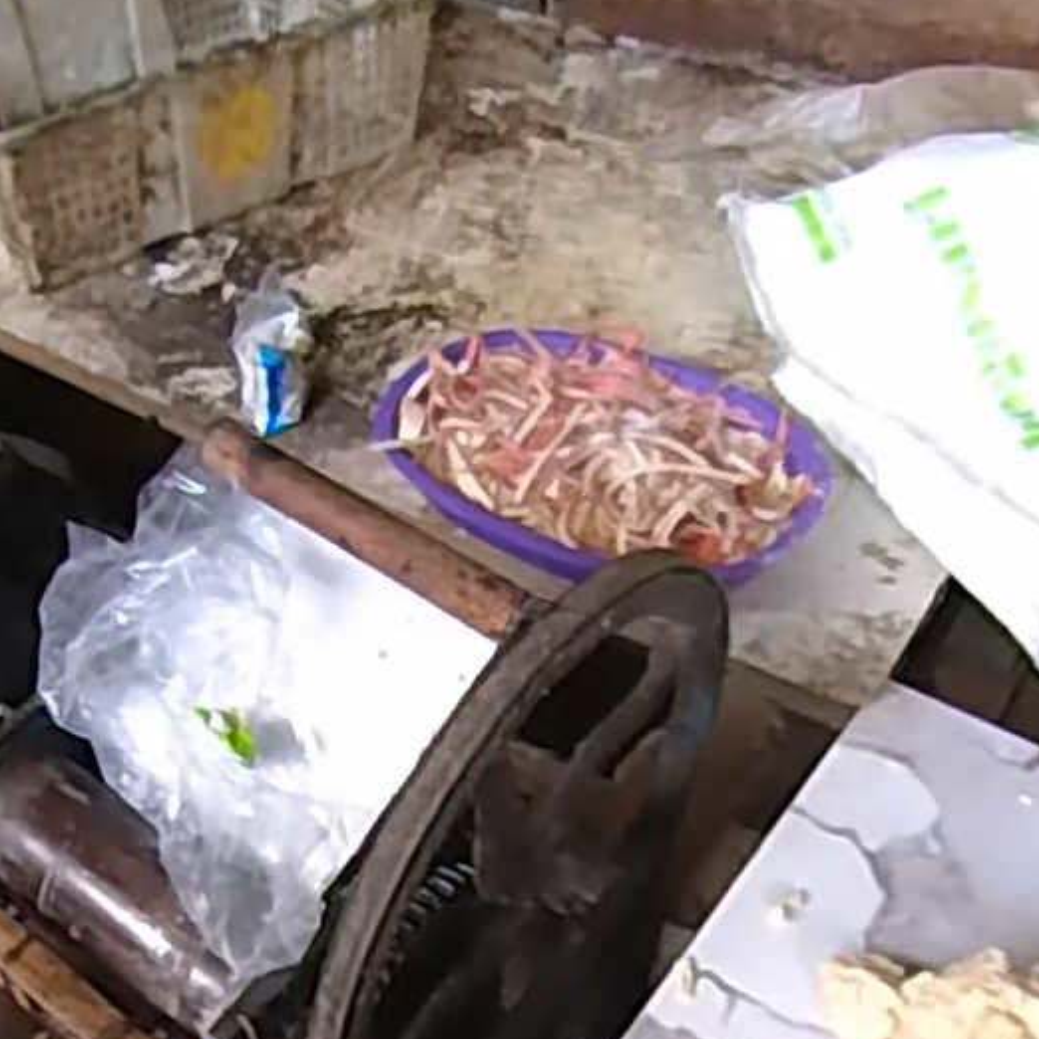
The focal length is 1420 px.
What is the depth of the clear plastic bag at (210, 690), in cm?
56.3
